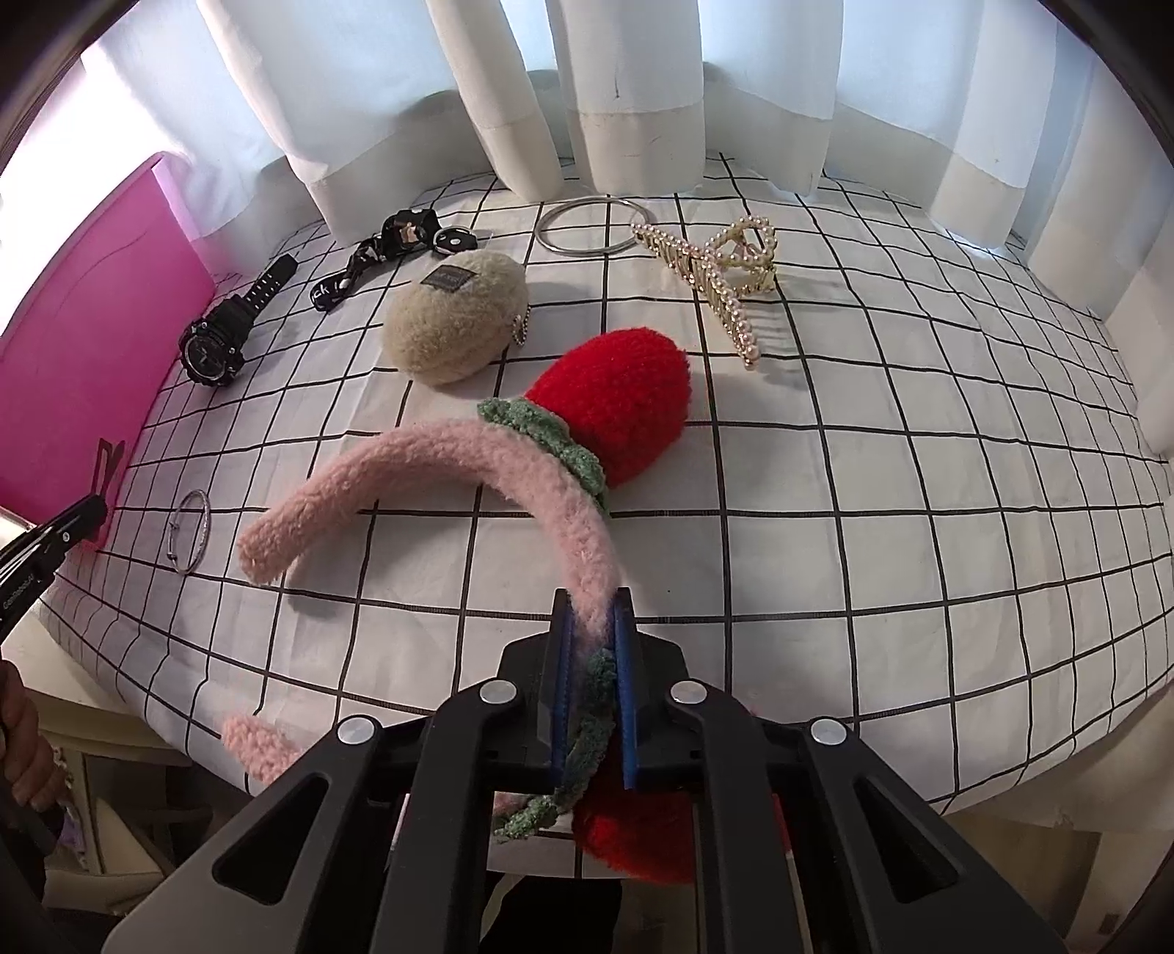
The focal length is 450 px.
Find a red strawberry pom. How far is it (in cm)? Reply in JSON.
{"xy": [617, 389], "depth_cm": 15.0}
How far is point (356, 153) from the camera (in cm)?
23.2
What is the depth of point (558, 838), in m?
0.12
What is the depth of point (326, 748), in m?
0.06
